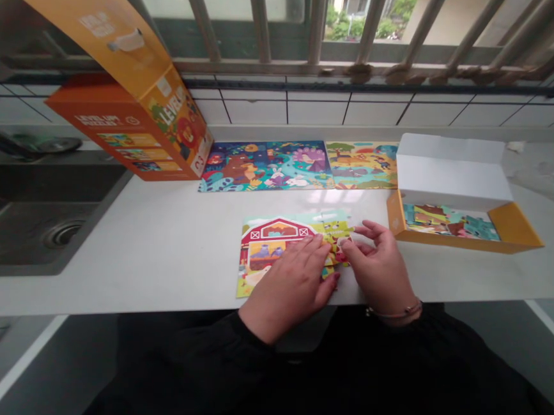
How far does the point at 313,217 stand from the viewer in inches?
16.18

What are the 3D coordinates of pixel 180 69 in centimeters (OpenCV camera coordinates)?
(-19.9, -38.3, 43.6)

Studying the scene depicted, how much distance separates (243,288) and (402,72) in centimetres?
64.3

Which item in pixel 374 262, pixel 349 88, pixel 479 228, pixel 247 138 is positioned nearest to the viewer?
pixel 374 262

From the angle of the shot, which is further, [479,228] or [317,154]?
[317,154]

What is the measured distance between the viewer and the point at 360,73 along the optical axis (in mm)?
401

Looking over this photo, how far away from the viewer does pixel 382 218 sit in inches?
15.89

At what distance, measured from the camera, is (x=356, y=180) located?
0.47 metres

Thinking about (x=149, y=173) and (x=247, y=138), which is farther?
(x=247, y=138)

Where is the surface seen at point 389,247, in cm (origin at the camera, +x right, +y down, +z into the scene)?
(16.4, 7.7, 28.6)

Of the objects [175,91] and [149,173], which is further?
[149,173]

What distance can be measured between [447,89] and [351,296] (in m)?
0.63

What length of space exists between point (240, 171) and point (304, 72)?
31.4cm

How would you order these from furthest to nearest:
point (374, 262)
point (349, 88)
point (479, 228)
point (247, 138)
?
point (247, 138)
point (349, 88)
point (479, 228)
point (374, 262)

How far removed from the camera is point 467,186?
0.38 meters

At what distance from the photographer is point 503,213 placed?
1.161 feet

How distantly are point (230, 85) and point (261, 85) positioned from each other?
66 millimetres

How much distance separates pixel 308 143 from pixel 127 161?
0.42 metres

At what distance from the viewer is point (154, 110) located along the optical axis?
33.8 centimetres

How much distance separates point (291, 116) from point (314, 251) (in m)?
0.45

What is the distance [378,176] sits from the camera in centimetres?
47.6

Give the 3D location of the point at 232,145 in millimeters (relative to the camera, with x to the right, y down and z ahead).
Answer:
(-123, -231, 579)

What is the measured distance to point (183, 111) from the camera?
428 millimetres
